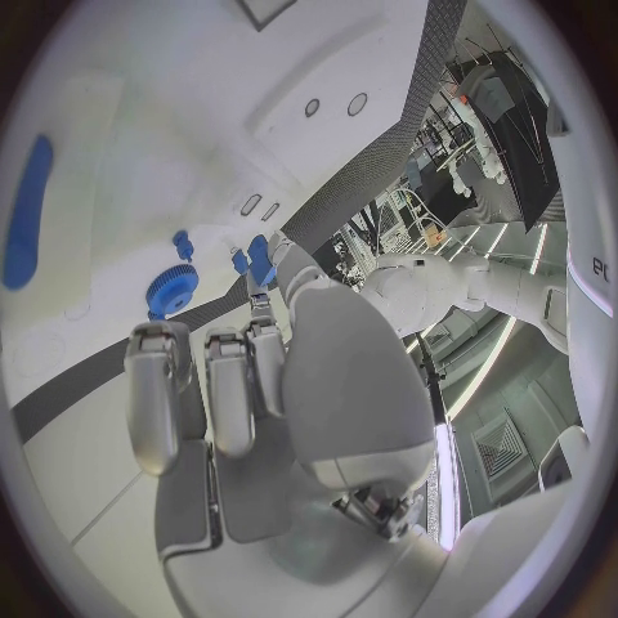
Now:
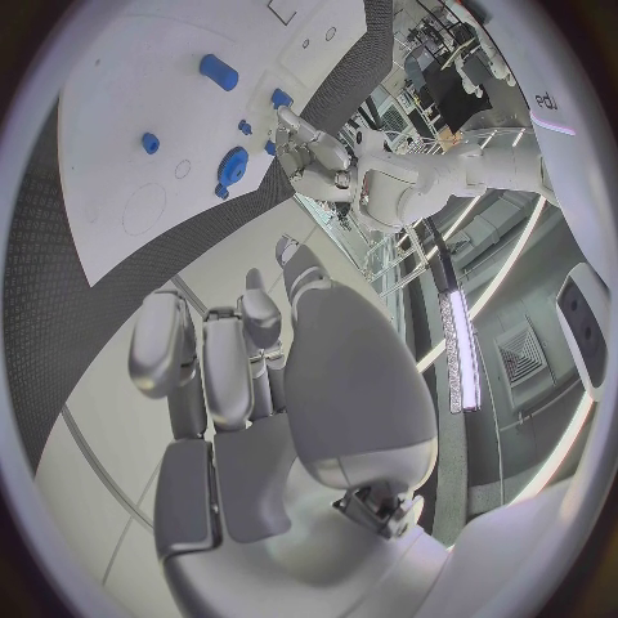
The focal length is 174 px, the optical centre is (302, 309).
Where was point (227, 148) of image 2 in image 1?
[158, 271]
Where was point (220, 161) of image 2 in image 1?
[148, 286]
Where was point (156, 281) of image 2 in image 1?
[80, 393]
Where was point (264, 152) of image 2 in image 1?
[230, 264]
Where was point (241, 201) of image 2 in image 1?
[199, 310]
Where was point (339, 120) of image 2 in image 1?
[337, 222]
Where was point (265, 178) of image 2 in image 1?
[235, 285]
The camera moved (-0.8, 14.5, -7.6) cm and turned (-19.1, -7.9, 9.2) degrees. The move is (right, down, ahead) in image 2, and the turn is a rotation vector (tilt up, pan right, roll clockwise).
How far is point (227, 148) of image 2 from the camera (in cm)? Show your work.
In image 1: (158, 271)
Lens distortion: too large to triangulate
Depth ≈ 20.6 cm
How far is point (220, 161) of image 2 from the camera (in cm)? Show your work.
In image 1: (148, 286)
Lens distortion: too large to triangulate
Depth ≈ 21.7 cm
